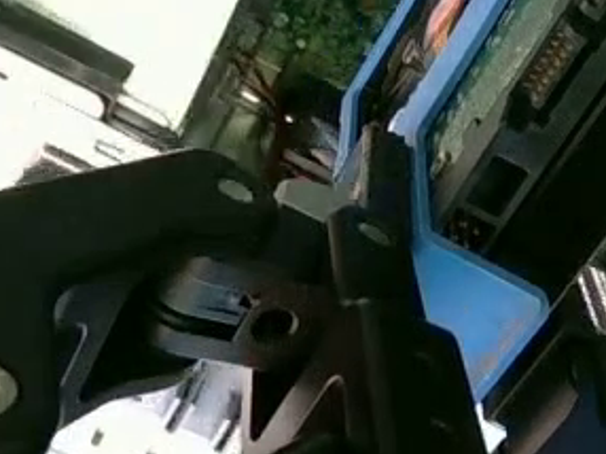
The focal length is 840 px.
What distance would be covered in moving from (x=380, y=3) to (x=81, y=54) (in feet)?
0.58

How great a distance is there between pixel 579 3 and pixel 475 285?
0.04m

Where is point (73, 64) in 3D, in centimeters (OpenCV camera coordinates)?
(-8.0, -5.7, 31.1)

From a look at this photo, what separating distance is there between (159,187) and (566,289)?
0.07 metres

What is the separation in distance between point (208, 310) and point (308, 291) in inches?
0.51

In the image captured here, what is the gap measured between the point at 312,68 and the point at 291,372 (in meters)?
0.36

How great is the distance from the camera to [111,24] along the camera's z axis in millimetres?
311

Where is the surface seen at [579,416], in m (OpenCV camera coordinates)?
(0.039, 0.027, 0.114)

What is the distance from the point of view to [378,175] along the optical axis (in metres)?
0.14

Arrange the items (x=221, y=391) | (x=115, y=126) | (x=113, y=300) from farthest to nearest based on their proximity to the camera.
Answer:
(x=221, y=391), (x=115, y=126), (x=113, y=300)

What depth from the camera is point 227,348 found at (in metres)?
0.11

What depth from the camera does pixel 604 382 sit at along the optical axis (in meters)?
0.11

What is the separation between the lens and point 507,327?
12.9 centimetres

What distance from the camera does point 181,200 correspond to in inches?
4.15

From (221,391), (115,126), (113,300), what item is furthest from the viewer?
(221,391)

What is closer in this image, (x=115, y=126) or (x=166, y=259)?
(x=166, y=259)

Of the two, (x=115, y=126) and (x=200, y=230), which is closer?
(x=200, y=230)

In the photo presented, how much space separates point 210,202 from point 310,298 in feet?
0.06

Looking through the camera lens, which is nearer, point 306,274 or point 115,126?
point 306,274

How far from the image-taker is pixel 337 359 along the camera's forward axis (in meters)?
0.10

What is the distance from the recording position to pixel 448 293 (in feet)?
0.41

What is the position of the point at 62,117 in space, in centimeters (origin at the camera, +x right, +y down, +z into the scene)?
(-8.6, -3.9, 31.6)

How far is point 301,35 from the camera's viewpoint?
44.7 cm
